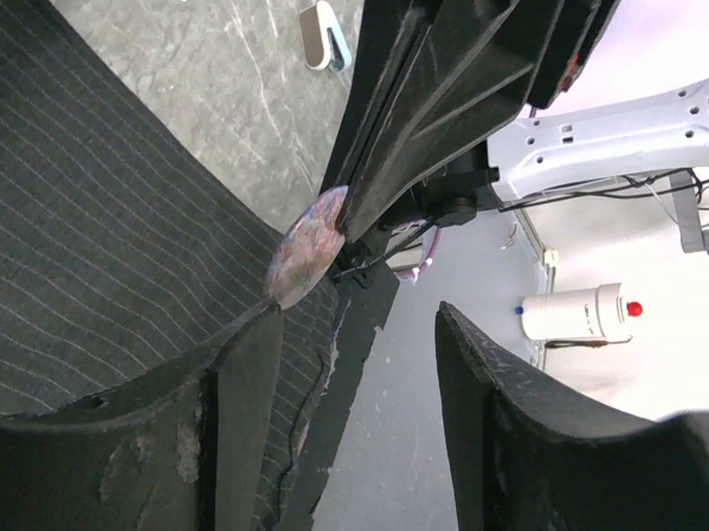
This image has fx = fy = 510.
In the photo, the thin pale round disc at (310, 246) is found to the left of the gripper.
